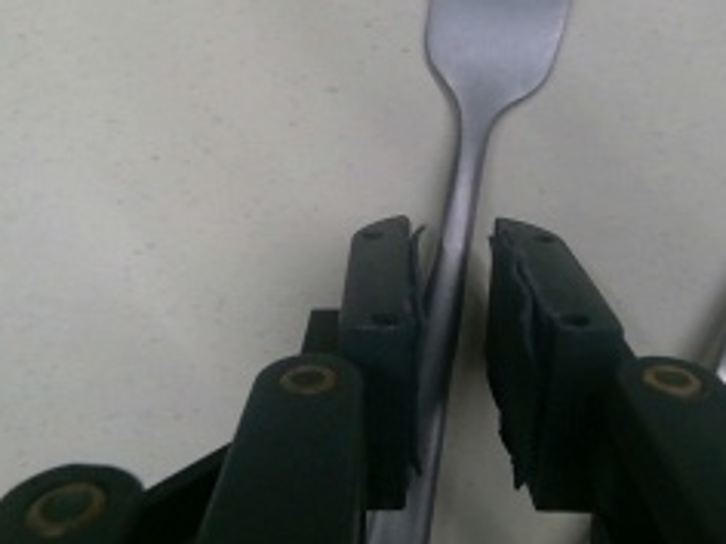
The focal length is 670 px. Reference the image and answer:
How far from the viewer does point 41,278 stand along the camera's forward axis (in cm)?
11.3

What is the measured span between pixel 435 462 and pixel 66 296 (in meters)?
0.07

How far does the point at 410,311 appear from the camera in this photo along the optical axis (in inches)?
2.99

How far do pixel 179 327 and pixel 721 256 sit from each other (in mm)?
92

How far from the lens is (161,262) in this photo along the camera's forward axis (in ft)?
0.37

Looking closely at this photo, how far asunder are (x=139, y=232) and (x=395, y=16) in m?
0.06

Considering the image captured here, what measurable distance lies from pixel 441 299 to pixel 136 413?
0.05 meters

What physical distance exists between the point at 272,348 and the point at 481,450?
3.8cm

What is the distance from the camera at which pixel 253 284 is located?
112 mm

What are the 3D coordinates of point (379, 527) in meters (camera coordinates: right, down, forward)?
(0.002, 0.035, 0.093)

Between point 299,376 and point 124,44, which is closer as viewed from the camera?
point 299,376

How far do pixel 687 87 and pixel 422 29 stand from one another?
0.156 ft

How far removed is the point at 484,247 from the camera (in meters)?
0.10

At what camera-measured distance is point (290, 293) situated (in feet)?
0.37

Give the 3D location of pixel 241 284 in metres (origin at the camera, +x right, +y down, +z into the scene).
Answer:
(-0.020, 0.002, 0.112)

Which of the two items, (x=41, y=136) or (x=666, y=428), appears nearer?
(x=666, y=428)

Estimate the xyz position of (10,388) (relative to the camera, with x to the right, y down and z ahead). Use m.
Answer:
(-0.057, 0.019, 0.111)

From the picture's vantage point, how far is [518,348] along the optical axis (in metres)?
0.08

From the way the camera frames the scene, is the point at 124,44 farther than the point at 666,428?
Yes

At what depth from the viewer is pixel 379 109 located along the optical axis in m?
0.12

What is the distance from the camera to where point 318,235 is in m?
0.11
